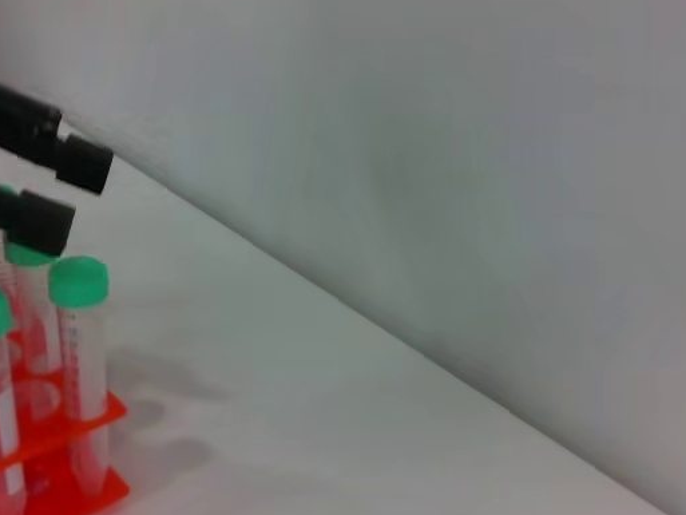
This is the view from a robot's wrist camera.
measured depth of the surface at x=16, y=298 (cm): 35.2
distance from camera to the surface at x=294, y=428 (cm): 43.6
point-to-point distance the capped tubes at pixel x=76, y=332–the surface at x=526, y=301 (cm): 24.6
